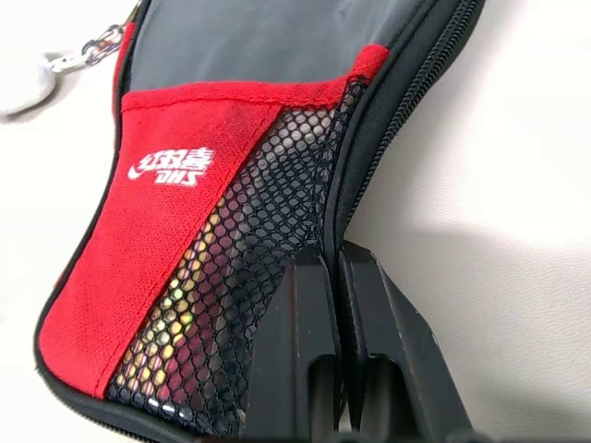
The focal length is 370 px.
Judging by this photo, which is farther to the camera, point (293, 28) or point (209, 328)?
point (293, 28)

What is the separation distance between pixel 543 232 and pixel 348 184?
0.197 ft

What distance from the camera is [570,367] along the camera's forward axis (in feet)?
0.300

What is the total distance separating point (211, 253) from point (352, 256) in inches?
1.82

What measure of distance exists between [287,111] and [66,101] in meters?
0.175

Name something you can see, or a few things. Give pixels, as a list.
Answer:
- mesh pocket (250, 278)

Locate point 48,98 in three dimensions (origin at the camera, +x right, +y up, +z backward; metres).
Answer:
(-0.156, 0.079, -0.232)

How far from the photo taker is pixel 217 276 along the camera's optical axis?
0.346 ft

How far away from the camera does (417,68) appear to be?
0.103m

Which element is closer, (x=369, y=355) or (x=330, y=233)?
(x=369, y=355)

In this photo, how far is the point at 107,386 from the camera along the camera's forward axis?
0.101 metres

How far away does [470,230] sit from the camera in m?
0.111

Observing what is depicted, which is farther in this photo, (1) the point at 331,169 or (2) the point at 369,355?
(1) the point at 331,169

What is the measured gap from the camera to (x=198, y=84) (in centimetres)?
14.5

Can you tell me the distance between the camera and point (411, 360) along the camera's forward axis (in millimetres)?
59

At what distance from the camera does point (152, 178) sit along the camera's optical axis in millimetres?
131

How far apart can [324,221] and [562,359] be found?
7.1 centimetres

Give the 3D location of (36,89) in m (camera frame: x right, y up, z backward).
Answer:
(-0.166, 0.086, -0.235)
